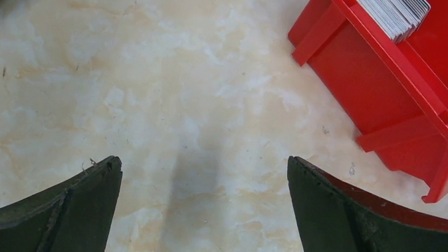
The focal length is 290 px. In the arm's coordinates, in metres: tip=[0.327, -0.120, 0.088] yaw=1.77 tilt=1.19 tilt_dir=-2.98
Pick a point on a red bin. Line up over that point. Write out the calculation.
Red bin: pixel (403, 85)
Spot straight below the gripper: (194, 182)
Error right in the image ≈ 0.120 m
Error up in the image ≈ 0.050 m
Image right, in the arm's axes = (cos(yaw), sin(yaw)) = (cos(1.77), sin(1.77)) = (-0.198, 0.980)
Image up, in the arm's axes = (-sin(yaw), cos(yaw)) = (-0.980, -0.198)
Move = error right * image right + error up * image up = 0.120 * (-0.198, 0.980) + 0.050 * (-0.980, -0.198) = (-0.073, 0.108) m
Target = tip + move = (0.327, -0.120) + (-0.073, 0.108) = (0.254, -0.012) m
Distance to move = sqrt((-0.073)^2 + 0.108^2) = 0.130 m
Lined up before moving (within 0.02 m)? 0.130 >= 0.02, so no
